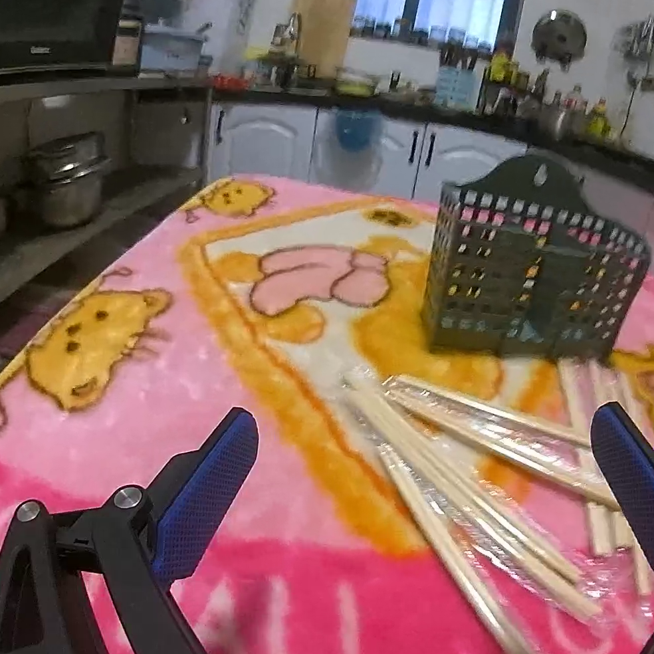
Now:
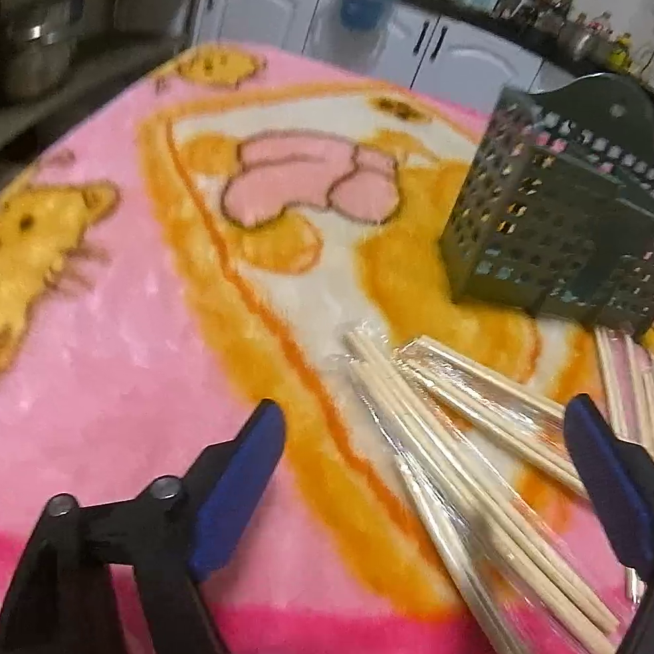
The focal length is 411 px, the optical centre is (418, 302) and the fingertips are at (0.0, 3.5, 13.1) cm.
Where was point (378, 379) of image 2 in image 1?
[367, 403]
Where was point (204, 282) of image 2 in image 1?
[240, 350]
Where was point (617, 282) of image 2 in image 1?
[564, 316]
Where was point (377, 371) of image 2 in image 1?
[366, 398]
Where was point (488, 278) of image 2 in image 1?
[453, 330]
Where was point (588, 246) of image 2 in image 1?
[527, 290]
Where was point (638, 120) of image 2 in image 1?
[561, 181]
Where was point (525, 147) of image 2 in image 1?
[455, 223]
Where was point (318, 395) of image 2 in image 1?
[323, 413]
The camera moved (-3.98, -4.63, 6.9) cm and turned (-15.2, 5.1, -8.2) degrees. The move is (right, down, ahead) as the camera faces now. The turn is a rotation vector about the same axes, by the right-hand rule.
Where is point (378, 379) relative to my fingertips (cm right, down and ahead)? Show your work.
Match in image 1: (367, 403)
Lens distortion: small
Corrected for the turn = (367, 403) rotated by (15.2, -5.1, 8.2) degrees = (325, 282)
Disparity in y = 282 - 379 = -97 px
Pixels from centre = 282 - 302 = -20 px
Depth = (focal length · move down - pixels from centre · move ahead) / disparity = (411 · (-4.63) - (-20) · 6.9) / (-97) = (-1902.93 - (-138)) / (-97) = -1764.93 / (-97) = 18.2 cm
Right of the camera = (x - centre x) · depth / focal length = (378 - 418) · 18.2 / 411 = -1.8 cm
Down from the camera = (y - centre y) · depth / focal length = (379 - 302) · 18.2 / 411 = 3.4 cm
Offset = (right, down, depth) - fingertips = (-1.8, 3.4, 18.2) - (0.0, 3.5, 13.1) = (-1.8, -0.1, 5.1) cm
Is that point where the fingertips would close? no
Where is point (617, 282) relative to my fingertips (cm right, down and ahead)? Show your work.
Match in image 1: (564, 316)
Lens distortion: too large to triangulate
Estimated depth ≈ 25.4 cm
Right of the camera ≈ 13.5 cm
Down from the camera ≈ -1.4 cm
Offset = (right, down, depth) - fingertips = (13.5, -1.4, 25.4) - (0.0, 3.5, 13.1) = (13.5, -4.9, 12.3) cm
Is that point where the fingertips would close? no
